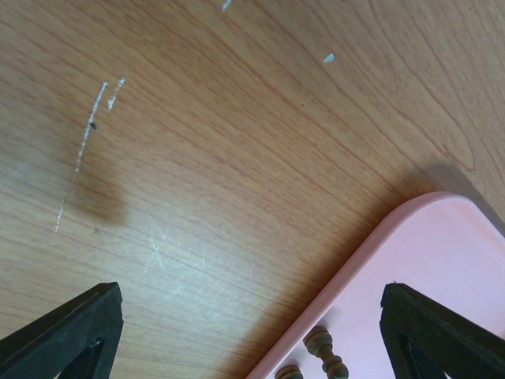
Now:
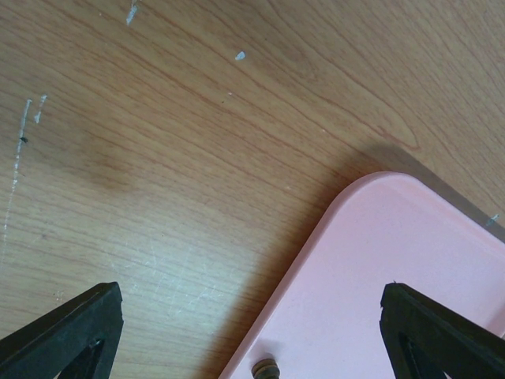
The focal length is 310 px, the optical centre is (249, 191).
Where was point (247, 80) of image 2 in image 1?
[330, 85]
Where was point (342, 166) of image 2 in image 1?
[401, 182]
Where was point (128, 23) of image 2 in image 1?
[224, 9]
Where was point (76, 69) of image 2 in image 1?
[160, 53]
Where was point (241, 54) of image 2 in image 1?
[331, 56]
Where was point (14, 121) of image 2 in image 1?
[86, 105]
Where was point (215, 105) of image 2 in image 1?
[294, 108]
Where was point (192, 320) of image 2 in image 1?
[227, 324]
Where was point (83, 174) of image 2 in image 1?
[148, 168]
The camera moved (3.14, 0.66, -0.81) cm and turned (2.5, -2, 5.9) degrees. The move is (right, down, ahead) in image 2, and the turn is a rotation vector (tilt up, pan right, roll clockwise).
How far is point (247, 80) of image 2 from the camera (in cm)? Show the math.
Same point in image 1: (330, 85)
Lens distortion: small
Without the rotation = (330, 85) rotated by (-2.5, 2, -5.9) degrees = (330, 91)
Parallax in x = 330 - 247 = 83 px
Pixels from centre = 330 - 249 = 81 px
Depth = (focal length * move right - pixels from centre * move ahead) / parallax = (310 * 3.14 - 81 * (-0.81)) / 83 = (973.4 - (-65.61)) / 83 = 1039.01 / 83 = 12.5 cm
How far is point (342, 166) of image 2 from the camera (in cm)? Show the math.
Same point in image 1: (401, 182)
Lens distortion: small
Without the rotation = (401, 182) rotated by (-2.5, 2, -5.9) degrees = (413, 179)
Parallax in x = 413 - 342 = 71 px
Pixels from centre = 413 - 249 = 164 px
Depth = (focal length * move right - pixels from centre * move ahead) / parallax = (310 * 3.14 - 164 * (-0.81)) / 71 = (973.4 - (-132.84)) / 71 = 1106.24 / 71 = 15.6 cm
